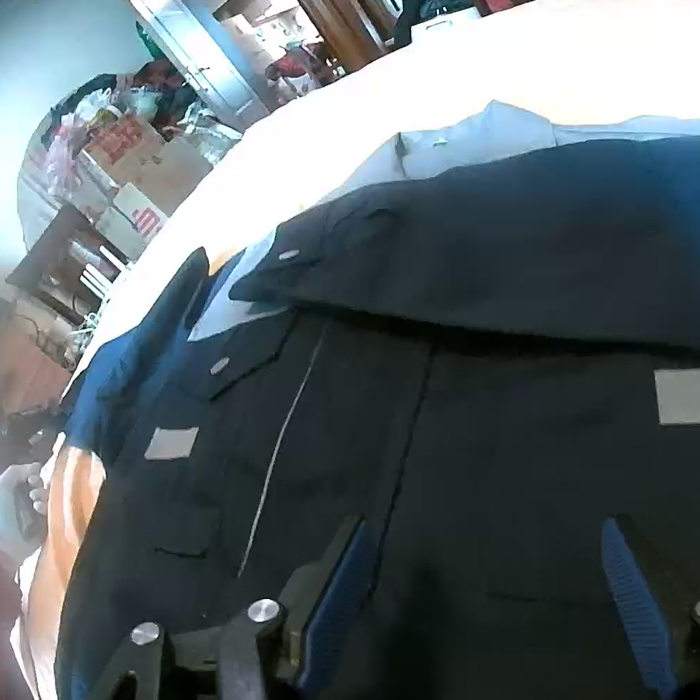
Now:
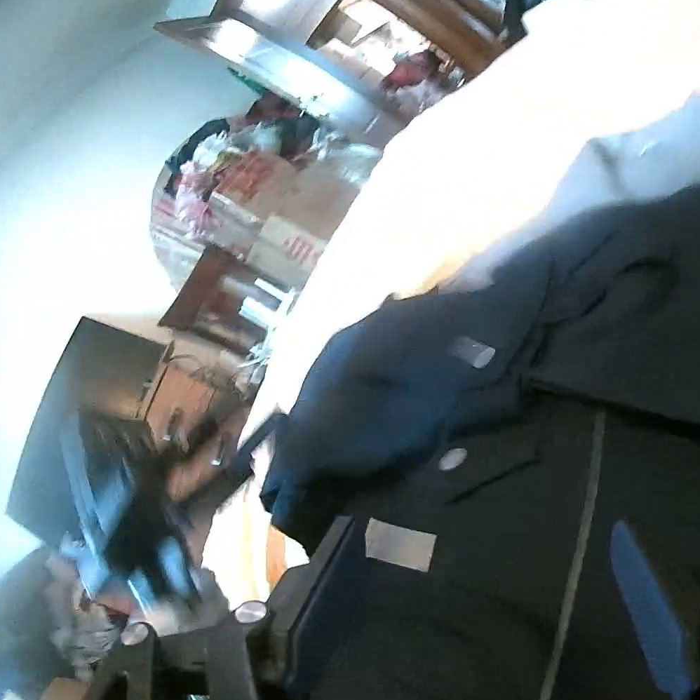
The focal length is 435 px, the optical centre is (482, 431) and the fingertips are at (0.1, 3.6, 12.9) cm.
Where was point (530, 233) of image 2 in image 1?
[322, 201]
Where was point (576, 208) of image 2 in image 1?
[362, 182]
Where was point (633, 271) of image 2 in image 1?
[371, 219]
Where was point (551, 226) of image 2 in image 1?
[336, 196]
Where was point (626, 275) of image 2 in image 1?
[366, 221]
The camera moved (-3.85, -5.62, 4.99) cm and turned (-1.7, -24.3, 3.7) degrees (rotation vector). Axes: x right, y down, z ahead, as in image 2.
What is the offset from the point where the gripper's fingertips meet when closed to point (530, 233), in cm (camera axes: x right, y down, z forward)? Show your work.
In image 1: (322, 201)
Lens distortion: too large to triangulate
Estimated depth ≈ 26.5 cm
Right of the camera ≈ 3.2 cm
Down from the camera ≈ -13.1 cm
From the fingertips = (right, down, depth) − fingertips = (3.2, -13.1, 26.5) − (0.1, 3.6, 12.9) = (3.1, -16.7, 13.6) cm
If I closed now, would that point be between the fingertips? no
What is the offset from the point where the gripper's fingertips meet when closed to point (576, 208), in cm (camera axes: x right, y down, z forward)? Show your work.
In image 1: (362, 182)
Lens distortion: too large to triangulate
Estimated depth ≈ 24.4 cm
Right of the camera ≈ 6.0 cm
Down from the camera ≈ -14.1 cm
From the fingertips = (right, down, depth) − fingertips = (6.0, -14.1, 24.4) − (0.1, 3.6, 12.9) = (5.9, -17.7, 11.5) cm
If I closed now, would that point be between the fingertips? no
